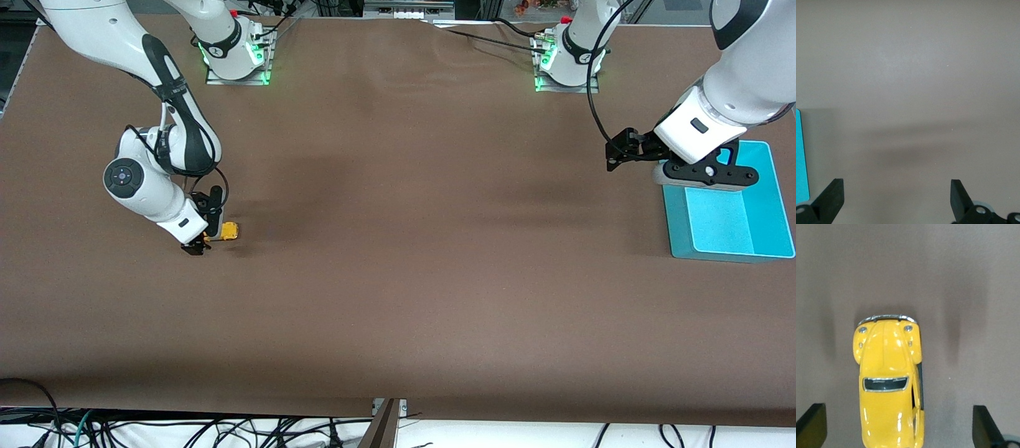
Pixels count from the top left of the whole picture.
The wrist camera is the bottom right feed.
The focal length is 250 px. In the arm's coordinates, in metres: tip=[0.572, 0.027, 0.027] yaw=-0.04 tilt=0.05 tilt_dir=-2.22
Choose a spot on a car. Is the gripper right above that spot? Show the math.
Car: at (889, 390)
Going straight down, the gripper lands at: (901, 410)
Offset right in the image ≈ -0.007 m
Offset up in the image ≈ 0.018 m
Image right, in the arm's axes = (cos(yaw), sin(yaw)) = (cos(-0.04), sin(-0.04)) = (0.999, -0.040)
Image up, in the arm's axes = (-sin(yaw), cos(yaw)) = (0.040, 0.999)
Move = offset right × image right + offset up × image up = -0.007 × (0.999, -0.040) + 0.018 × (0.040, 0.999) = (-0.006, 0.018) m
New position = tip + move = (0.572, 0.027) + (-0.006, 0.018) = (0.566, 0.045) m
Length of the move = √((-0.006)² + 0.018²) = 0.019 m
Lined up (within 0.02 m)? 0.019 < 0.02, so yes
